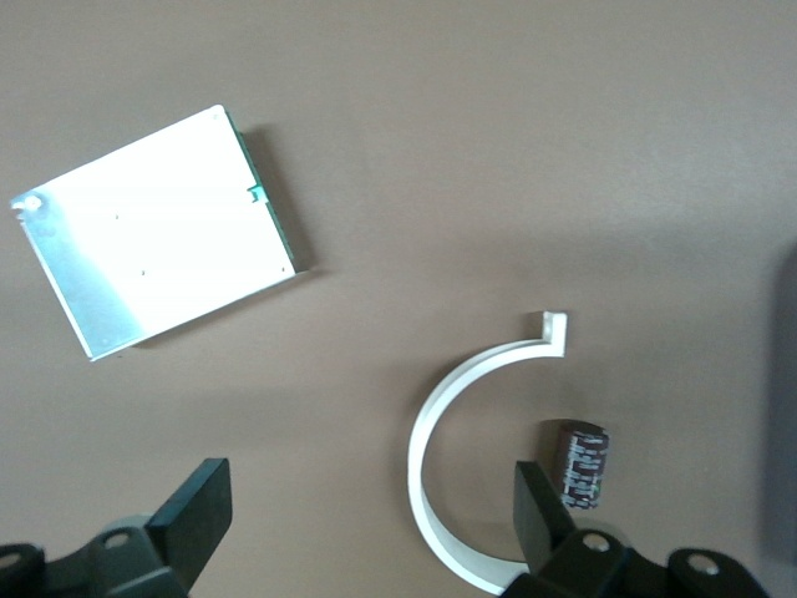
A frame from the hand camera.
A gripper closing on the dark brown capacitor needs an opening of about 27 millimetres.
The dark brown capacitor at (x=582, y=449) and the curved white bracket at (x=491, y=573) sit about 103 millimetres from each other.
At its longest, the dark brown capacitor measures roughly 51 millimetres.
